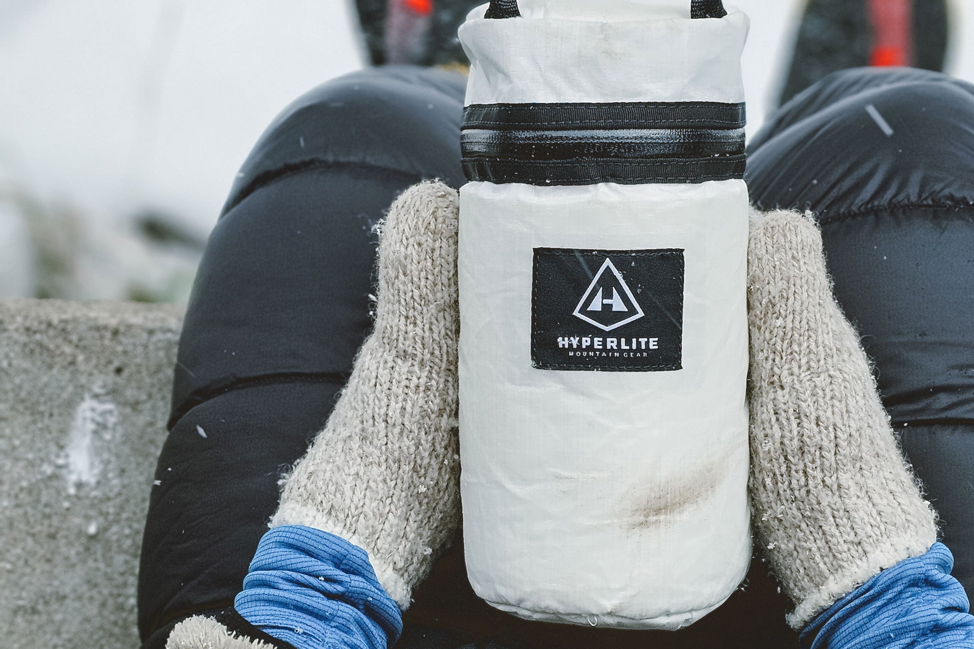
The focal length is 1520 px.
estimated depth of the blue glove liner cuff near column 901, row 639: 61.0cm
